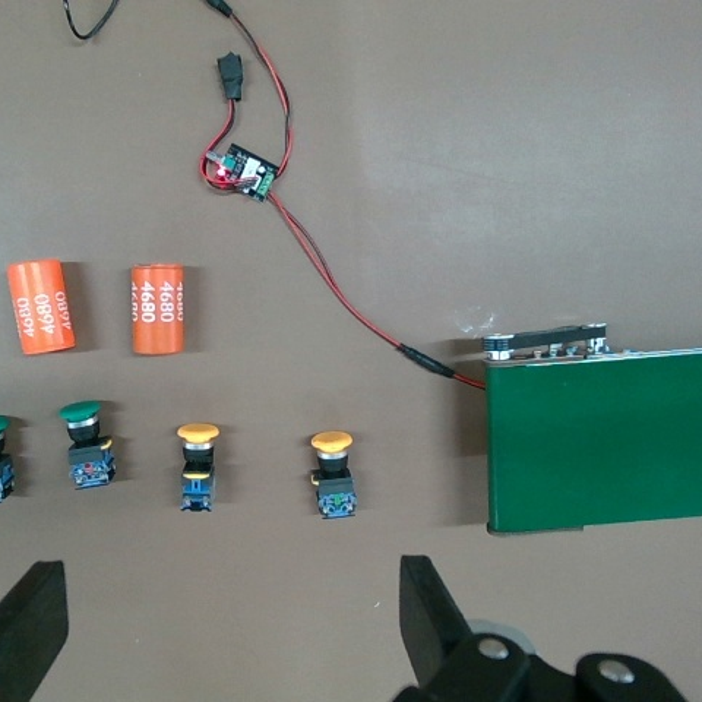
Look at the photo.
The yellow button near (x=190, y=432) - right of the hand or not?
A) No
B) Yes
A) No
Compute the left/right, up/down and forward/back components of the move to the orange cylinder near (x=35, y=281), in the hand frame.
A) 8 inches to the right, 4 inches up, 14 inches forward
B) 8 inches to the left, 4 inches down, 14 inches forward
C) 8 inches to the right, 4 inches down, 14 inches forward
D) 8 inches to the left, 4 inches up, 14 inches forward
D) 8 inches to the left, 4 inches up, 14 inches forward
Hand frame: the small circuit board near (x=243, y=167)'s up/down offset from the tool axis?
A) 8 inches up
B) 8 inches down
A) 8 inches up
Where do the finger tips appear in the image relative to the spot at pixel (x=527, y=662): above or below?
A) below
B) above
B) above
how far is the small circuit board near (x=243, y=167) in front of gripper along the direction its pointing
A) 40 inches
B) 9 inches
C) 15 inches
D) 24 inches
C) 15 inches
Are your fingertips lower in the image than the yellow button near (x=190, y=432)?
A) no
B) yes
B) yes
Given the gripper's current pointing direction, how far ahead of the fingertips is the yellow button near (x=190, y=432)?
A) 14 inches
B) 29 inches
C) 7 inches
A) 14 inches
